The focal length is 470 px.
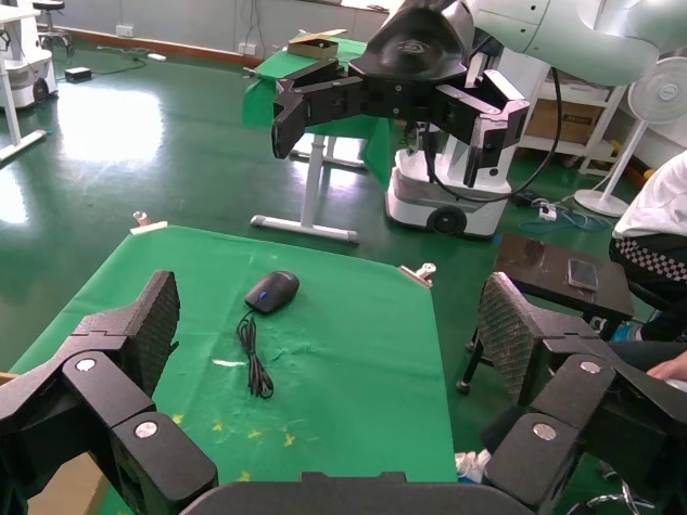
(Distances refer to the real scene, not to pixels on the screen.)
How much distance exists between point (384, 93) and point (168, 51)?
5.063 meters

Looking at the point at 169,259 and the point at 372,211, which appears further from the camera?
the point at 372,211

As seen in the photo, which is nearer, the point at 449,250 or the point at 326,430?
the point at 326,430

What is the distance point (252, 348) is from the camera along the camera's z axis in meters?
0.713

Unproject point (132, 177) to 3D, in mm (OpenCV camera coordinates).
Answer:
(-1200, -459, 2592)

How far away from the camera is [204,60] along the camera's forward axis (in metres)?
4.694

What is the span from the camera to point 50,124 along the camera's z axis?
122.37 inches

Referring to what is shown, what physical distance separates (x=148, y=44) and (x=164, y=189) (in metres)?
2.947

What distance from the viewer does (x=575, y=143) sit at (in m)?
3.789

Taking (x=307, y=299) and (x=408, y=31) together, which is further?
(x=307, y=299)

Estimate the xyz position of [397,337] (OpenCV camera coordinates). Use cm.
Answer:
(8.8, 13.4, 79.7)

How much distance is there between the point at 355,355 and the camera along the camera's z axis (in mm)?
750

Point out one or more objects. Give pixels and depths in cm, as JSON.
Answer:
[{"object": "mouse", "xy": [272, 291], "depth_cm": 81.9}]

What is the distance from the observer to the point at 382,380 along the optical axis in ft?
2.345

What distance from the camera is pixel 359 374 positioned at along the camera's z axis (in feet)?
2.349

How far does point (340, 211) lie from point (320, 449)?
2.174 meters

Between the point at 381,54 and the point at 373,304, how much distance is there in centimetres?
55.7

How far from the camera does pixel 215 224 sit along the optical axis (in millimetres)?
2290
